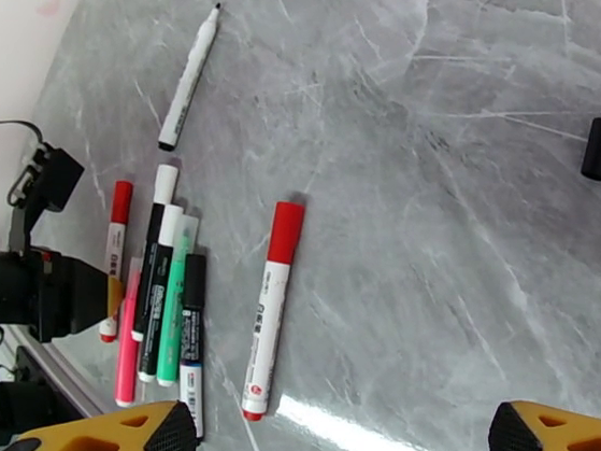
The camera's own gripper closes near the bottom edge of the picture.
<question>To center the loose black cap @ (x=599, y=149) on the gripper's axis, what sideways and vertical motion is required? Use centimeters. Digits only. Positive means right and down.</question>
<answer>[13.2, -1.5]</answer>
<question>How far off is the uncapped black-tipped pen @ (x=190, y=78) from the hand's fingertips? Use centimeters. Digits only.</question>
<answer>33.2</answer>
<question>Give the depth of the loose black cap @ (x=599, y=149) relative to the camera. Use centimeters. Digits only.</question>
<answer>20.7</answer>
